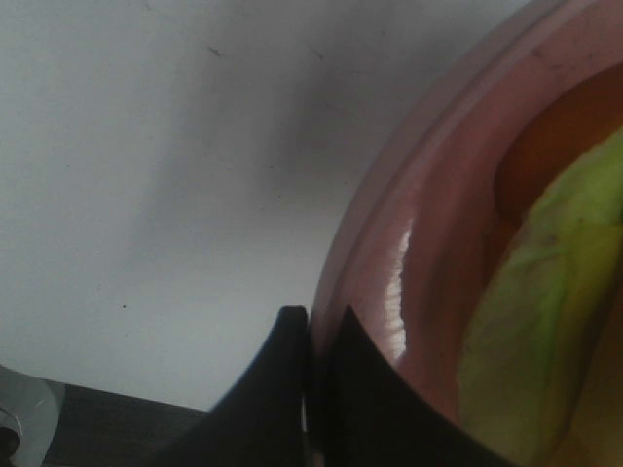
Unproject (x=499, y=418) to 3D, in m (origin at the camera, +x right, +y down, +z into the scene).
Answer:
(0.048, 0.052, 0.126)

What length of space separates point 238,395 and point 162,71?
15.6 centimetres

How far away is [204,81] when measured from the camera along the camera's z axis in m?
0.204

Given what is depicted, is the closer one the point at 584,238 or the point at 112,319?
the point at 584,238

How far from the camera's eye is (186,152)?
8.30 inches

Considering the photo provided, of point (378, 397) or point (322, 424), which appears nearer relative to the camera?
point (378, 397)

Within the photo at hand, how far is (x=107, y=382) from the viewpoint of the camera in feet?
0.767

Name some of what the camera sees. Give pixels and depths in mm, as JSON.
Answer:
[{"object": "sandwich", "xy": [545, 322], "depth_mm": 118}, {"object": "round pink plate", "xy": [409, 273], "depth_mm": 123}]

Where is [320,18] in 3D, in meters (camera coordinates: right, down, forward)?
(0.004, -0.085, 0.211)

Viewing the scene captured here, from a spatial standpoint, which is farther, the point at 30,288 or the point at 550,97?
the point at 30,288

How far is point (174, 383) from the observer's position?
0.244 m

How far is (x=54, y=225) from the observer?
204mm

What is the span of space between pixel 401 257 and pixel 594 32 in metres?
0.067

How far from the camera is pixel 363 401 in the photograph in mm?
76

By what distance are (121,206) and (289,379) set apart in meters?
0.152

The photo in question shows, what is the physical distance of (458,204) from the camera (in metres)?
0.121

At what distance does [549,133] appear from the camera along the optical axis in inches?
4.55
